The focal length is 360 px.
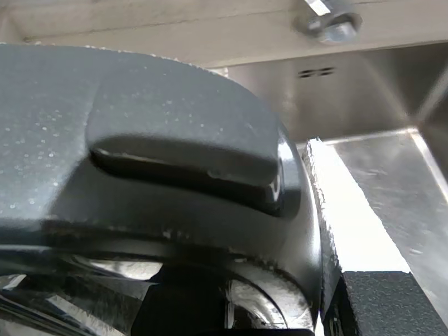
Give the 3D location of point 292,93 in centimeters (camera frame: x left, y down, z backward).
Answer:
(-10.3, -11.1, -54.0)

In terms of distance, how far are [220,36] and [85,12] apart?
0.582ft

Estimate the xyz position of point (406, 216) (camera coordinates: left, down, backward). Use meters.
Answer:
(-0.309, 0.083, -0.601)

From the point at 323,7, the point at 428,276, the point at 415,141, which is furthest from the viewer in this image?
the point at 415,141

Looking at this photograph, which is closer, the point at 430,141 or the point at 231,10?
the point at 231,10

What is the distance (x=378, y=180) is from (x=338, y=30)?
295mm

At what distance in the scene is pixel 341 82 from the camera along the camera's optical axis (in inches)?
21.23

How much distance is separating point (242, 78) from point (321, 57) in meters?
0.114

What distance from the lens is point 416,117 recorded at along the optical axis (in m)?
0.636

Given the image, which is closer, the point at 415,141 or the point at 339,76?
the point at 339,76

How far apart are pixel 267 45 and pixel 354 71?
138 mm

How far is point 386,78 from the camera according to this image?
546 mm

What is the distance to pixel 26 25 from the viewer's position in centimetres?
48.0

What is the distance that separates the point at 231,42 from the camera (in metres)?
0.496

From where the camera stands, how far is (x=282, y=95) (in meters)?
0.543

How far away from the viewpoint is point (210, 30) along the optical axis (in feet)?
1.643

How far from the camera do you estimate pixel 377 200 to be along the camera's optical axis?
0.615m

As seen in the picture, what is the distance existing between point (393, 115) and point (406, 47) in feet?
0.471

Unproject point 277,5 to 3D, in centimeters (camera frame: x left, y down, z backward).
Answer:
(-7.4, -22.2, -49.7)

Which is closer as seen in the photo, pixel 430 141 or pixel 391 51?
pixel 391 51

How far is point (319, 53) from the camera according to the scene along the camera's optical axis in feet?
1.632

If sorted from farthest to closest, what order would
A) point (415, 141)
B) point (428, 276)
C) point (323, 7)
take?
point (415, 141) → point (428, 276) → point (323, 7)

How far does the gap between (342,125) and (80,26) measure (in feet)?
1.408
